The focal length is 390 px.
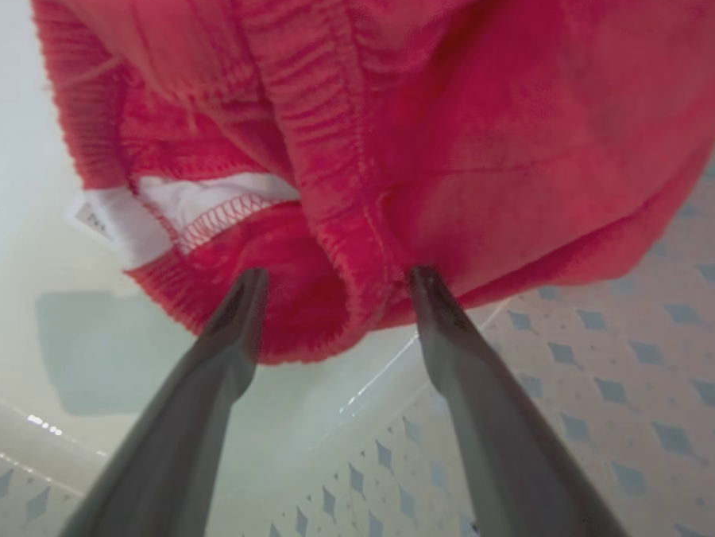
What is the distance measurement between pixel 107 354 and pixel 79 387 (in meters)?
0.016

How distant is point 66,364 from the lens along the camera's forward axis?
5.40 inches

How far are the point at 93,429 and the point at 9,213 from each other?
0.080 meters

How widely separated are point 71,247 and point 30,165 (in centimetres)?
2.8

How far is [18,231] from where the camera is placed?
0.398 feet

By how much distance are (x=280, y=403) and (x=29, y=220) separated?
107mm

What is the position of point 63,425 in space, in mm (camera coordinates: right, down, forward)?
(-104, 56, 134)

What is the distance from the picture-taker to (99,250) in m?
0.128

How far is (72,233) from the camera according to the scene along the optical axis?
12.4 centimetres

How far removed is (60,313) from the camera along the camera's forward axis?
0.434 ft

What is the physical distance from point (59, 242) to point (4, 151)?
32mm

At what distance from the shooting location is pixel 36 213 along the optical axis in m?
0.121

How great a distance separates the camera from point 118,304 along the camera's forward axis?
13.4cm

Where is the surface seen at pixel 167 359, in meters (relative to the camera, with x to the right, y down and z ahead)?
(-0.070, 0.033, 0.142)

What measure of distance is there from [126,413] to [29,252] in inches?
2.60

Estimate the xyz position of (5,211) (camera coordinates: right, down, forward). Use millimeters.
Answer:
(-113, -18, 119)

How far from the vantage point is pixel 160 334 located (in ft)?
0.459

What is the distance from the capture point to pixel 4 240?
0.122 meters
